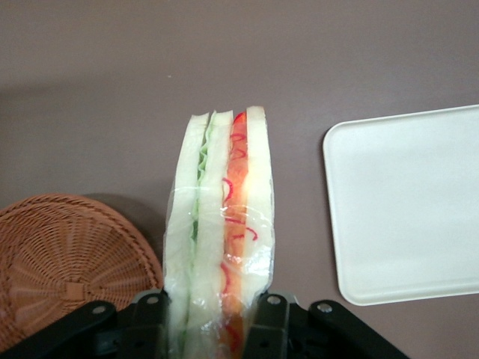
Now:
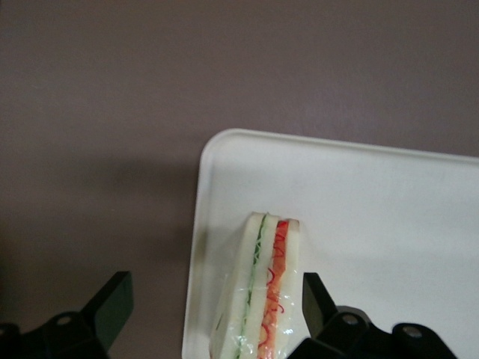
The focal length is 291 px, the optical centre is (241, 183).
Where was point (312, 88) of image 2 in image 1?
[382, 84]
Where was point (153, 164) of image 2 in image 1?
[288, 159]
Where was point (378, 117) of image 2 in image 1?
[429, 91]
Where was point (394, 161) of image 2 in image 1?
[448, 117]
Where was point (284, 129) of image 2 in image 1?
[370, 114]
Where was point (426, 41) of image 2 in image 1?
[447, 36]
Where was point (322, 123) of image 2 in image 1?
[394, 104]
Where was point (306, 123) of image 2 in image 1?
[383, 106]
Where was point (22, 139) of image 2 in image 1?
hidden
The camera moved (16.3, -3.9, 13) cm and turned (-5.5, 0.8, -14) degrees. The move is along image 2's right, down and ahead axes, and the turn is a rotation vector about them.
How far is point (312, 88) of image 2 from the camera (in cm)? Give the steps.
Match in image 1: (382, 84)
Lens distortion: small
With the camera's turn undone = (382, 84) rotated by (5.5, -0.8, 14) degrees = (405, 91)
Shift in x = 405 - 312 = 93 px
Pixels from centre = 405 - 241 = 164 px
Depth = (focal length * move right - pixels from centre * move ahead) / shift = (291 * 16.3 - 164 * 13) / 93 = (4743.3 - 2132) / 93 = 2611.3 / 93 = 28.1 cm
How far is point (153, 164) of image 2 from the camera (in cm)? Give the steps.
Match in image 1: (288, 159)
Lens distortion: small
With the camera's turn undone = (288, 159) rotated by (5.5, -0.8, 14) degrees = (292, 143)
Shift in x = 292 - 153 = 139 px
Pixels from centre = 292 - 241 = 51 px
Depth = (focal length * move right - pixels from centre * move ahead) / shift = (291 * 16.3 - 51 * 13) / 139 = (4743.3 - 663) / 139 = 4080.3 / 139 = 29.4 cm
